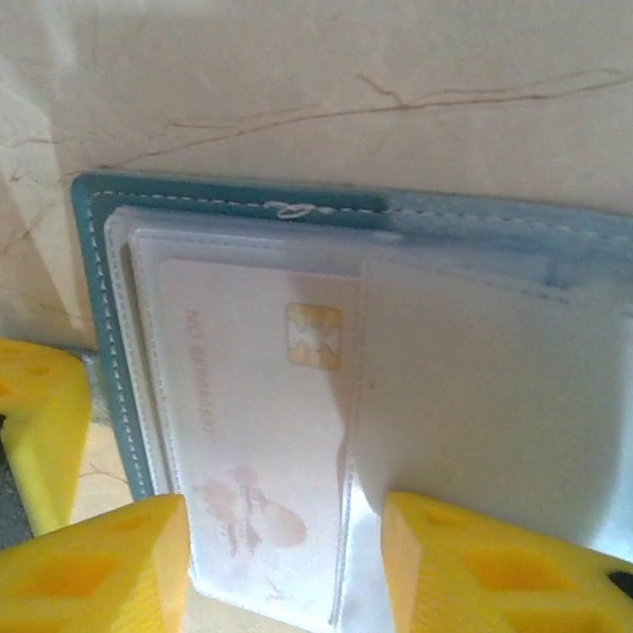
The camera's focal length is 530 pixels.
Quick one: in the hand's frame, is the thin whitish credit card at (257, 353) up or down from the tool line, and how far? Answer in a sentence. The TCP, moving up or down in the tool frame to center on the thin whitish credit card at (257, 353), needs to go 3.0 cm up.
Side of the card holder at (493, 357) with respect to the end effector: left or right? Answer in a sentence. To bring the tool in line with the card holder at (493, 357), nudge it right.
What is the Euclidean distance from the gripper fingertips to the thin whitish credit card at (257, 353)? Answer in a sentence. The distance from the fingertips to the thin whitish credit card at (257, 353) is 3.1 cm.
